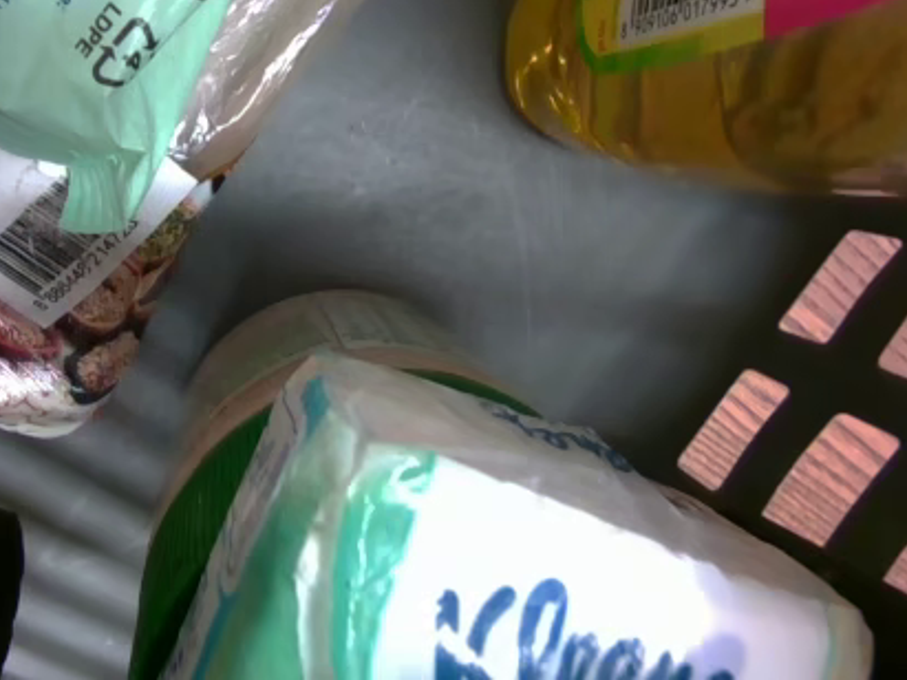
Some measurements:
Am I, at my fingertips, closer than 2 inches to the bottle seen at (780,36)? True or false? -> False
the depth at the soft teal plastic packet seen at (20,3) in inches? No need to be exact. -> Close to 3 inches.
